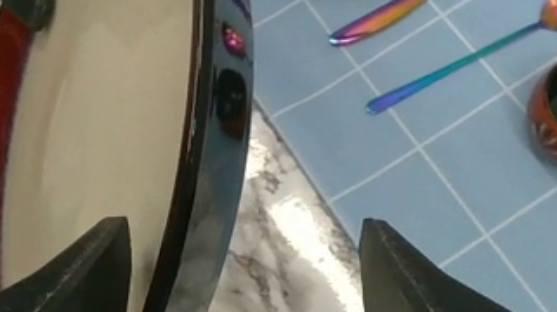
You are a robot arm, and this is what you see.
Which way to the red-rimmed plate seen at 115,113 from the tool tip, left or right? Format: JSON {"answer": "left"}
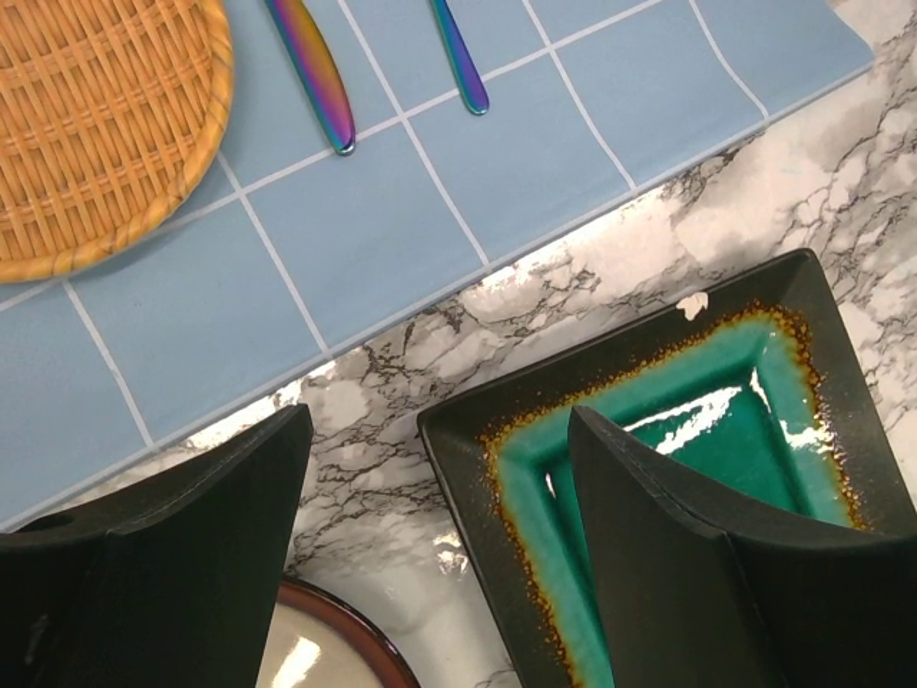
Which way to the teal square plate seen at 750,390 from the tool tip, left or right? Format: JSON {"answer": "right"}
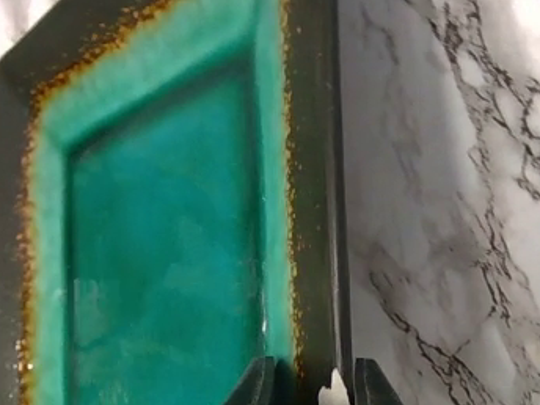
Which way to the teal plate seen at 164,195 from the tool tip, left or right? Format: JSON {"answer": "left"}
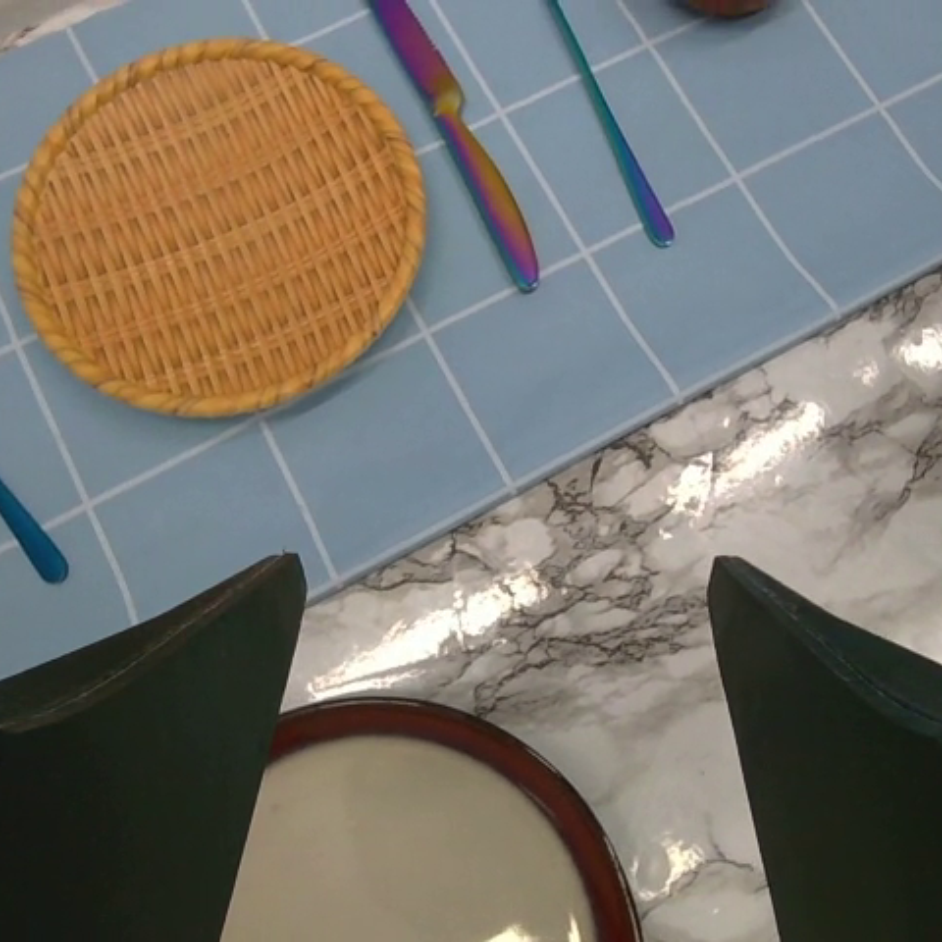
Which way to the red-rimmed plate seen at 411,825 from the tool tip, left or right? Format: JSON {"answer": "left"}
